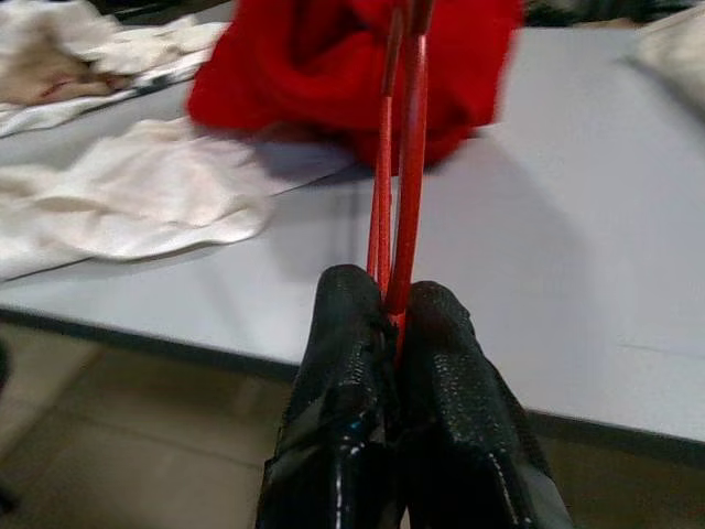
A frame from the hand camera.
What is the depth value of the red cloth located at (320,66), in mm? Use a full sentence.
The distance between the lens and the red cloth located at (320,66) is 244 mm.

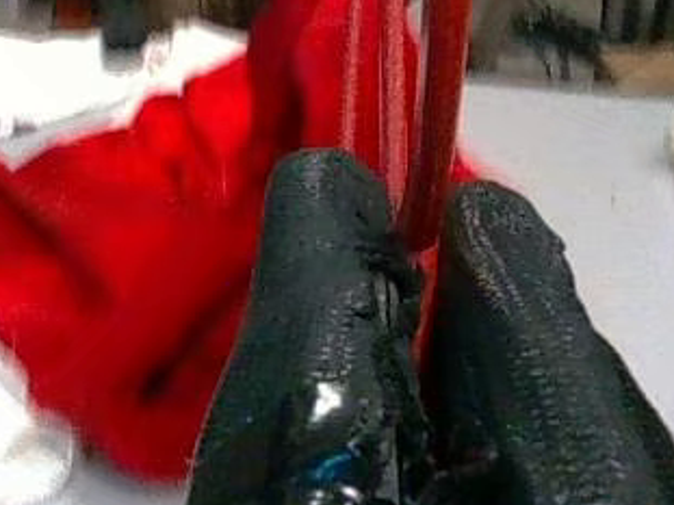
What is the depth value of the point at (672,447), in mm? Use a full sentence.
The distance between the lens and the point at (672,447) is 65 mm.

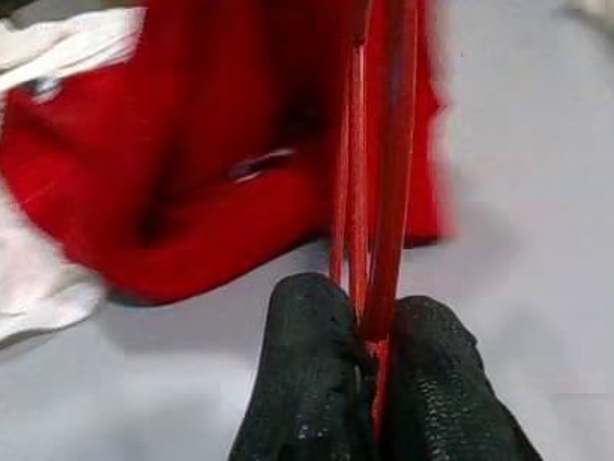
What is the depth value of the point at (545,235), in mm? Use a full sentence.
The distance between the lens and the point at (545,235) is 284 mm.

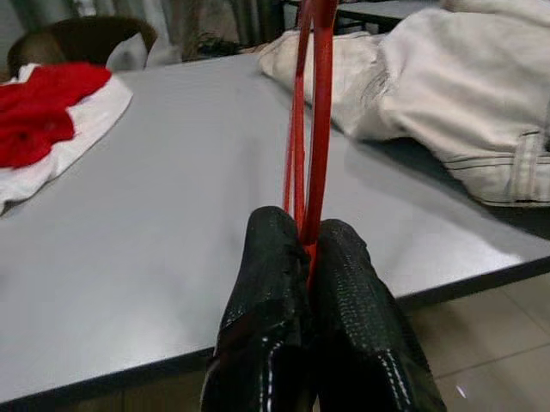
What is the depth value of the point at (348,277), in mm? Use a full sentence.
The distance between the lens and the point at (348,277) is 66 mm.

